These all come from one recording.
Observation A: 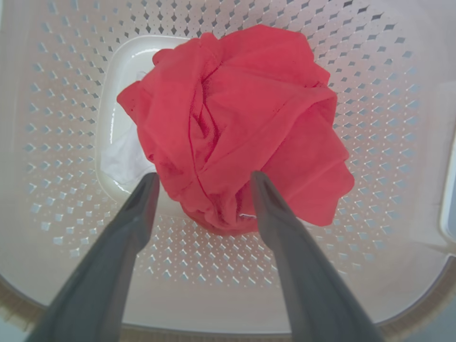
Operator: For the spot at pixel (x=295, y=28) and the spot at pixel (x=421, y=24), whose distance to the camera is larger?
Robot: The spot at pixel (x=295, y=28)
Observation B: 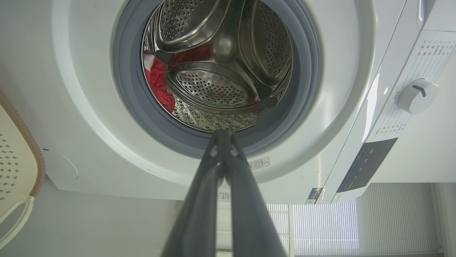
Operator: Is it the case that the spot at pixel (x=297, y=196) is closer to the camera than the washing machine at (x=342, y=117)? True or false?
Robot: False
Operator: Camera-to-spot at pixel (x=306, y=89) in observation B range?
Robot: 293 millimeters
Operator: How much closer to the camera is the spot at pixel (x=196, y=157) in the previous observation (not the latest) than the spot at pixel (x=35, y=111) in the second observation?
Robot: 162 millimeters
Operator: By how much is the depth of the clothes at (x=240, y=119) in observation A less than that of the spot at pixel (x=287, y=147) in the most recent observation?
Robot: 203 millimeters
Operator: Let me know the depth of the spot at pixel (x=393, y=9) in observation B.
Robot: 216 millimeters
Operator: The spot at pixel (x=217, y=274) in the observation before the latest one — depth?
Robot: 180 millimeters
